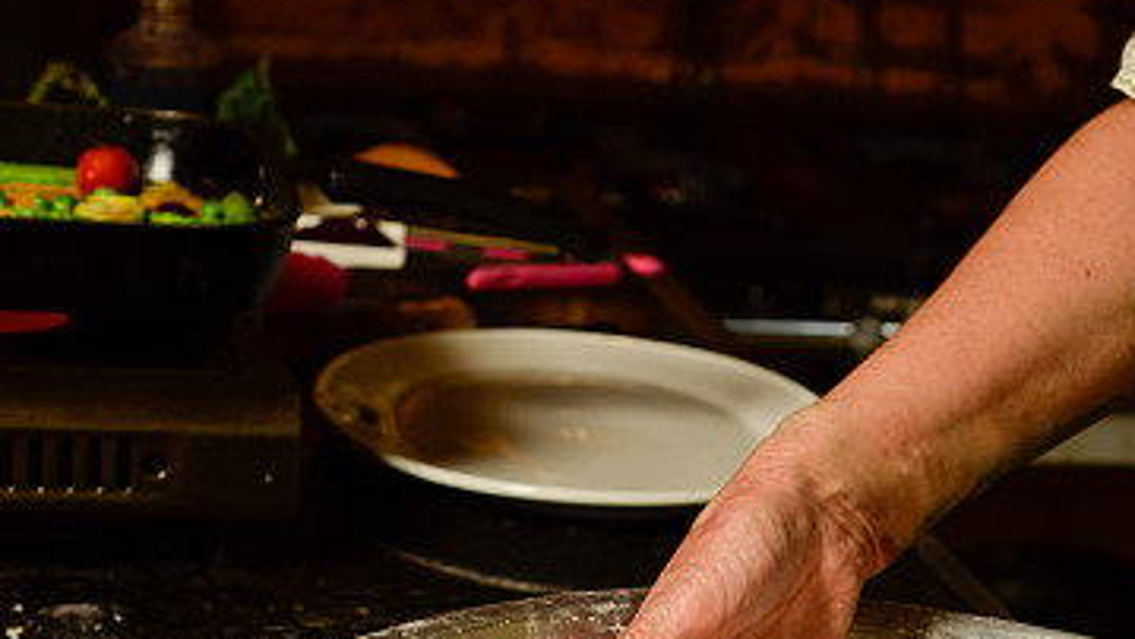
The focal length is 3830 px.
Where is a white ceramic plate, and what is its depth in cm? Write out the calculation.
Position in the image: (558, 412)
Endpoints: (317, 400), (810, 400)
Span in pixels = 810 - 317 = 493 px
Actual span ≈ 26.1 cm
Distance = focal length * actual span / span in pixels = 3830 * 26.1 / 493 = 202.8 cm
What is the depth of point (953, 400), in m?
1.534
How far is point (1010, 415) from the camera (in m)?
1.554
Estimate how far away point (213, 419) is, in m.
1.781
